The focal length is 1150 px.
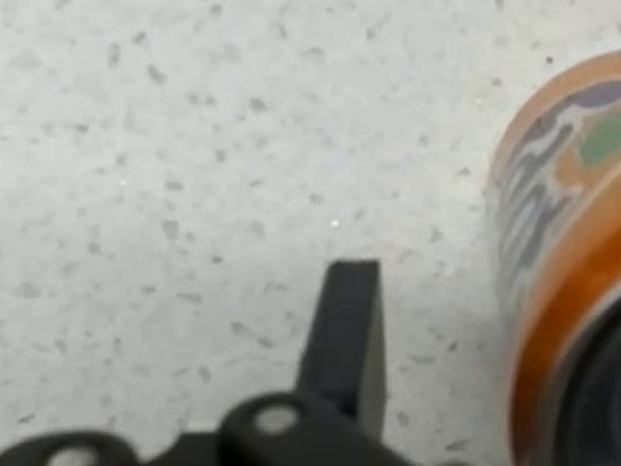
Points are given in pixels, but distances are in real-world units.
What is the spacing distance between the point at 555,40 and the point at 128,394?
107mm

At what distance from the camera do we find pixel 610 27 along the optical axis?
0.661 feet

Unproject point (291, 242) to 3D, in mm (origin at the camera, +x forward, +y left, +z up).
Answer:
(221, 3, -2)

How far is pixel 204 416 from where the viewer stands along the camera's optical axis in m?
0.234

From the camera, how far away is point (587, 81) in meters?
0.183

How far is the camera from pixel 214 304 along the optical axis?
0.226 meters

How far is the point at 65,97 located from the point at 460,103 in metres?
0.072

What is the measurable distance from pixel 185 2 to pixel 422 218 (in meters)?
0.058

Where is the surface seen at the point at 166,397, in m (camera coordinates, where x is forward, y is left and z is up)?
(0.233, 0.027, -0.032)

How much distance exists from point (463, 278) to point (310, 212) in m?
0.032

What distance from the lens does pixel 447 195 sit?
214 mm

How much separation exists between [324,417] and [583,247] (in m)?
0.034

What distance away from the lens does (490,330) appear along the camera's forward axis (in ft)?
0.728

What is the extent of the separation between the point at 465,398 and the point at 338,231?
0.042 metres

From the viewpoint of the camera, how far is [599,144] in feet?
0.495

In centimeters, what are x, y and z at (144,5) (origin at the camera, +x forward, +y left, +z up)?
(21.1, 2.9, 4.1)

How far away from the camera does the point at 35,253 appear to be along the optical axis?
228 mm

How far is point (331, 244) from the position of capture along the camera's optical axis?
0.220 metres
